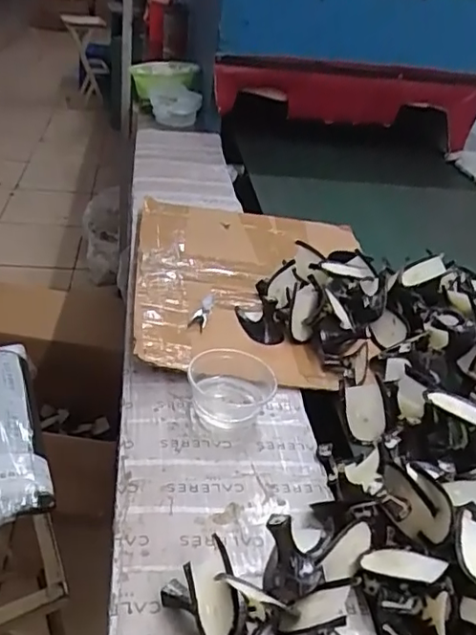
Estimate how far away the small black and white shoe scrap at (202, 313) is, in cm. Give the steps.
Edge pixels: (211, 293), (191, 327)
Real span ≈ 4.9 cm
Apparent span = √((211 - 191)² + (327 - 293)²) = 39 px
Focal length ≈ 580 px
Depth = focal length × real span / apparent span = 580 × 4.9 / 39 = 72.9 cm
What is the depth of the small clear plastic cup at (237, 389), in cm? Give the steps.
Edge pixels: (189, 383), (277, 383)
Real span ≈ 9.2 cm
Apparent span = 277 - 189 = 88 px
Depth = focal length × real span / apparent span = 580 × 9.2 / 88 = 60.6 cm
